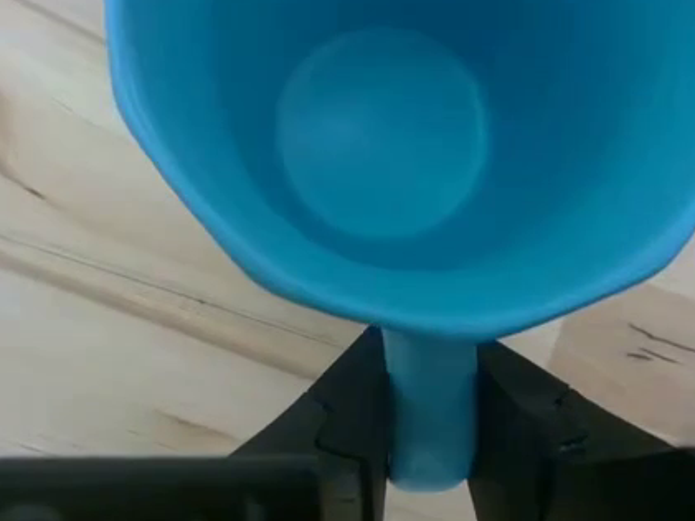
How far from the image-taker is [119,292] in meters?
0.160

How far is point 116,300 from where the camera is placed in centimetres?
16.0

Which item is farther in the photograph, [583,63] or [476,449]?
[583,63]

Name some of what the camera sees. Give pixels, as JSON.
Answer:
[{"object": "light blue ceramic mug", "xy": [438, 134]}]

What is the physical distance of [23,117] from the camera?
0.514 feet

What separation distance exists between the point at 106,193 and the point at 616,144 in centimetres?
13.6

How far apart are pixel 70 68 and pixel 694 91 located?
0.158m

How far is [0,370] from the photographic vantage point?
0.159m

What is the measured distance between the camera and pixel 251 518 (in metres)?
0.037

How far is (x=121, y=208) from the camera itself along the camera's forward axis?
0.159 meters

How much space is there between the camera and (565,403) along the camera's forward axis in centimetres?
6.9

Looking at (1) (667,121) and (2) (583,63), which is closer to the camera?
(1) (667,121)

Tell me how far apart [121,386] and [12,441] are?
0.035 meters

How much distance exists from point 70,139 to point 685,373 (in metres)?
0.205

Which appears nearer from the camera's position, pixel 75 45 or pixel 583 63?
pixel 583 63

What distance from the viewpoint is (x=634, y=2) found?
0.303ft

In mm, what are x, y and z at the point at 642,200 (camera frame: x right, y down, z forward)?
(47, -10, 82)

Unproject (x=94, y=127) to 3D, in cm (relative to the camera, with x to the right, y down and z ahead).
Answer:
(-7.4, -3.9, 15.8)
